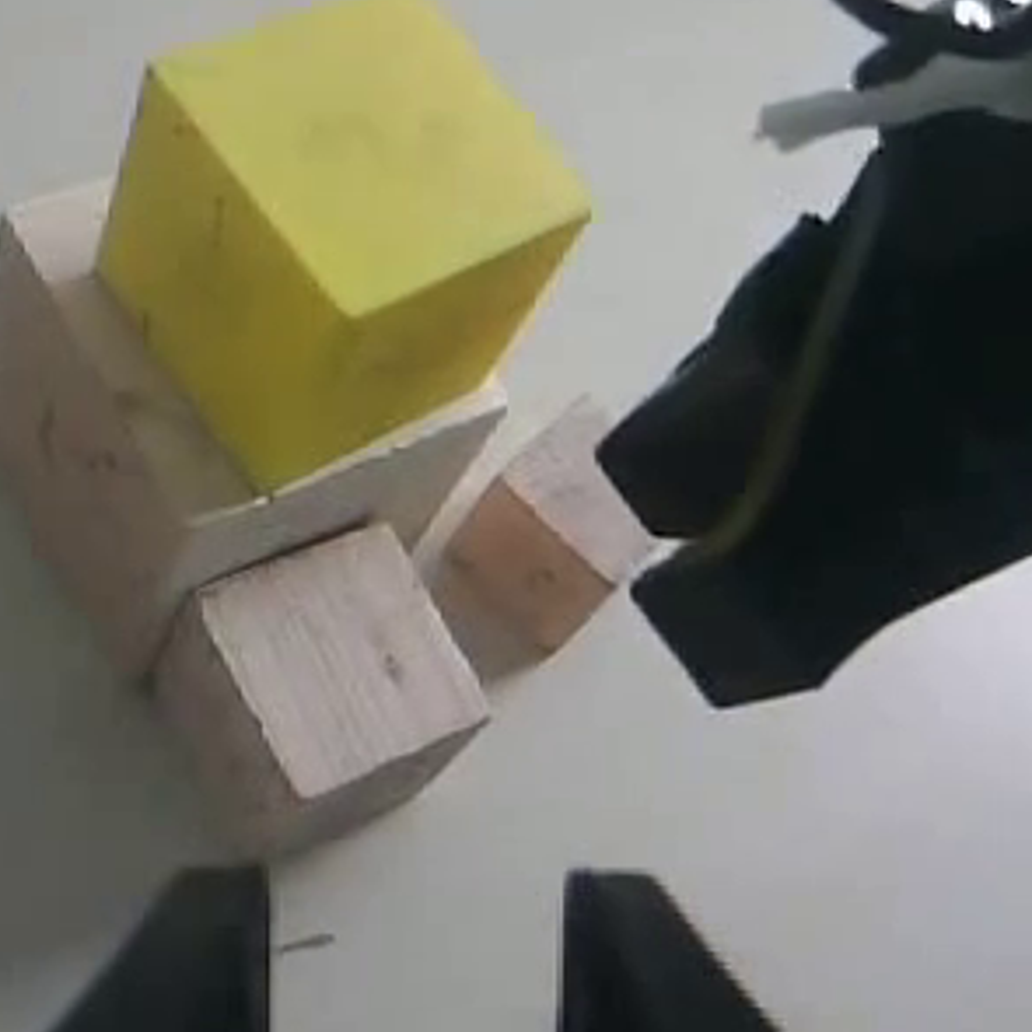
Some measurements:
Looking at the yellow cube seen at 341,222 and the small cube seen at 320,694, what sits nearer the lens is the yellow cube.
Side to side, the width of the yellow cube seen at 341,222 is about 8.3 cm.
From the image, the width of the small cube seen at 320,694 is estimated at 6.1 cm.
